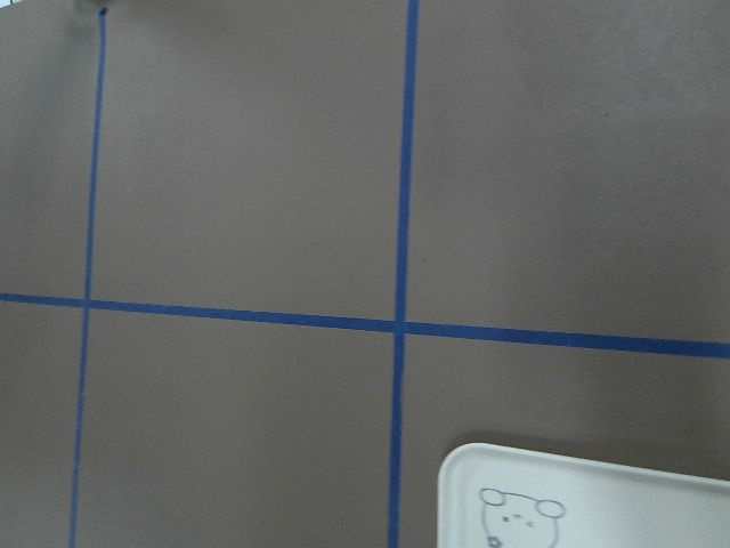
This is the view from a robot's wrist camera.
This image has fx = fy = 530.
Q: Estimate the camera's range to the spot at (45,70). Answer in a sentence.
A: Relative to the camera, the spot at (45,70) sits at a depth of 0.666 m.
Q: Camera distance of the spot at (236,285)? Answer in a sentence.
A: Relative to the camera, the spot at (236,285) sits at a depth of 0.510 m.
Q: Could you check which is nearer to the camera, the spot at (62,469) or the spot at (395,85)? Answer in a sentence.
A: Looking at the spot at (62,469) and the spot at (395,85), what sits nearer the lens is the spot at (395,85).
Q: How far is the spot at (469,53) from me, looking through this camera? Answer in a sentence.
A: Looking through the camera, the spot at (469,53) is about 0.430 m away.
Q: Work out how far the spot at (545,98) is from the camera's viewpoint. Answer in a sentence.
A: Measured from the camera, the spot at (545,98) is 0.401 m away.
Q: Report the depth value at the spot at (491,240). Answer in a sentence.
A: The distance from the camera to the spot at (491,240) is 0.410 m.
